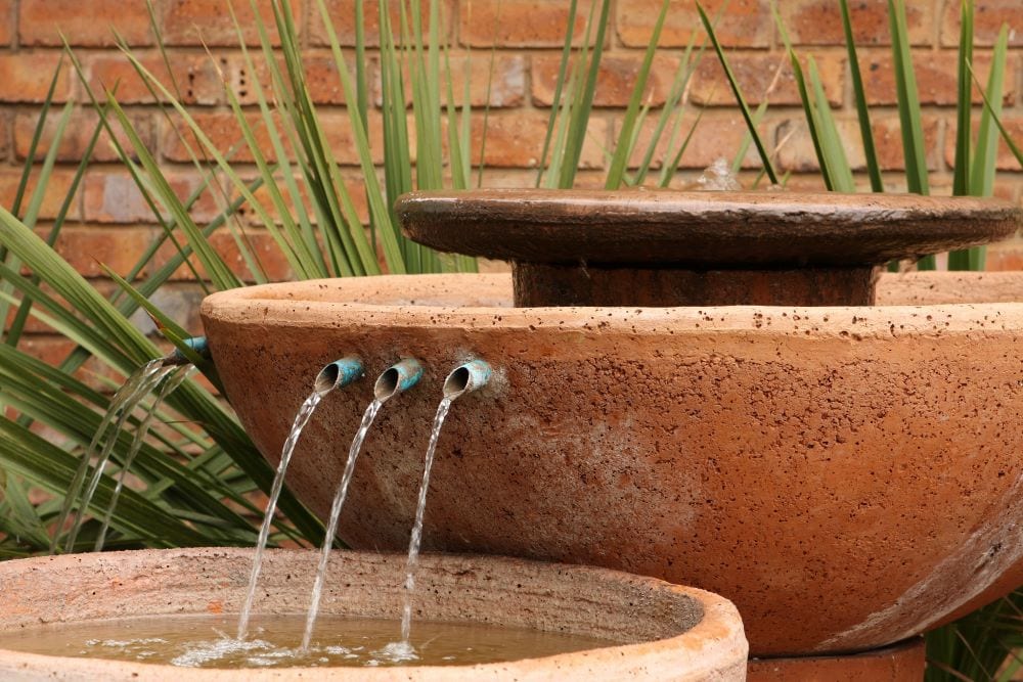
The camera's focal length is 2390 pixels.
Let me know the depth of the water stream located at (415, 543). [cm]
209.4 cm
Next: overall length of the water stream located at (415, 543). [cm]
23.0 cm
